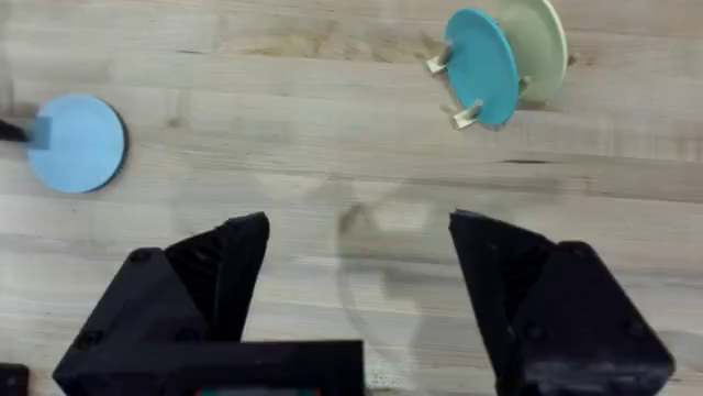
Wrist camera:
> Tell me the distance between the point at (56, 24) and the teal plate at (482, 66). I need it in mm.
495 mm.
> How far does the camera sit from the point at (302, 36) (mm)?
466 mm.
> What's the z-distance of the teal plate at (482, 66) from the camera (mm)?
384 mm.
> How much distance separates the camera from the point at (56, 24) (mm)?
479 mm.
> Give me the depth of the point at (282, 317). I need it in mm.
457 mm.
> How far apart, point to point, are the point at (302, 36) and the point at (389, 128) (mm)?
147 mm.
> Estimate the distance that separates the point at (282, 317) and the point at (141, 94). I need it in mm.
309 mm.
